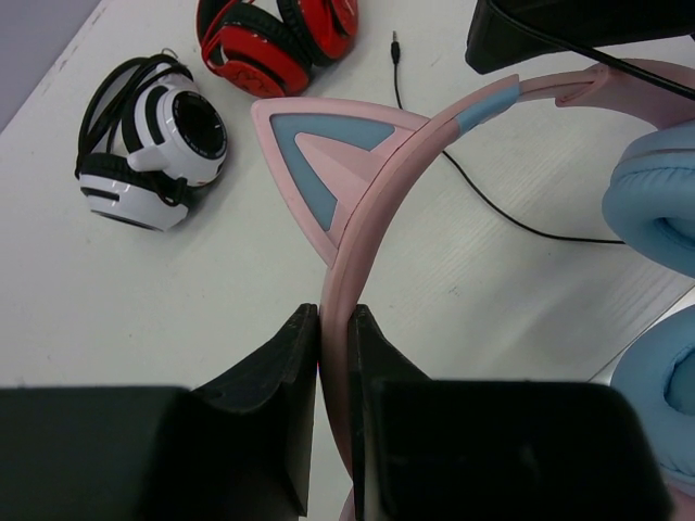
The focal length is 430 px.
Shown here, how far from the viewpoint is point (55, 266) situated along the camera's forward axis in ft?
1.64

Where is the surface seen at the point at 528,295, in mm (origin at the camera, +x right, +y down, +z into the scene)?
(139, 23, 331)

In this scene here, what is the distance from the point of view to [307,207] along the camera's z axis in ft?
0.41

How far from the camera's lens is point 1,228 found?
21.31 inches

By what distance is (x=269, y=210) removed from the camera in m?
0.42

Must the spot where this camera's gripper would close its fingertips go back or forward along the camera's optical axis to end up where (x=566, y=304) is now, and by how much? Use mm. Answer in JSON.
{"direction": "forward", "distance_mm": 172}

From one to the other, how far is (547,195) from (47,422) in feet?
1.18

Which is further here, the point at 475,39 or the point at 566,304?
the point at 566,304

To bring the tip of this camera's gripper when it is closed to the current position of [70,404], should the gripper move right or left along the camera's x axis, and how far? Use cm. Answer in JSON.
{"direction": "left", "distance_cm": 1.6}

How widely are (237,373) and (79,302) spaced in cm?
49.0

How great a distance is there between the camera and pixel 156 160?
0.36 m

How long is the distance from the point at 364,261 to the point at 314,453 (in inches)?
11.69

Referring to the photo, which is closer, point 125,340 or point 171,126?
point 171,126

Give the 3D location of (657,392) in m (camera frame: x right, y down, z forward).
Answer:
(0.127, 0.052, 0.173)

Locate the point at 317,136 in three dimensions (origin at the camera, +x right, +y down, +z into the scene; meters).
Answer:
(-0.010, -0.038, 0.124)

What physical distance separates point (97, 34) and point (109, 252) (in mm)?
288

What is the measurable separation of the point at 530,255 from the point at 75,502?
1.136ft

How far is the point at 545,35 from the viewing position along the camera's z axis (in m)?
0.14

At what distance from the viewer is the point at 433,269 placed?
1.173 feet

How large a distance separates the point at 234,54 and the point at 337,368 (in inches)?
13.14

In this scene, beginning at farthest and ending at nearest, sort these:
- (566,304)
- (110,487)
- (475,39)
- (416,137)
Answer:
(566,304) → (475,39) → (416,137) → (110,487)

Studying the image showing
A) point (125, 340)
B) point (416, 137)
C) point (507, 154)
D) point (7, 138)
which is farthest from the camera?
point (7, 138)

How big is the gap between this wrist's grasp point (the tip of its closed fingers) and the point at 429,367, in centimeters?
22.2

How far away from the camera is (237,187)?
1.415 ft

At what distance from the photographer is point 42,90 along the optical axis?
1.808 feet

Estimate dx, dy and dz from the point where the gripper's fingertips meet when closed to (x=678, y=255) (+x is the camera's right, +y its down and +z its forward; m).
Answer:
(0.133, -0.020, 0.014)

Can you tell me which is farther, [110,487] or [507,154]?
[507,154]
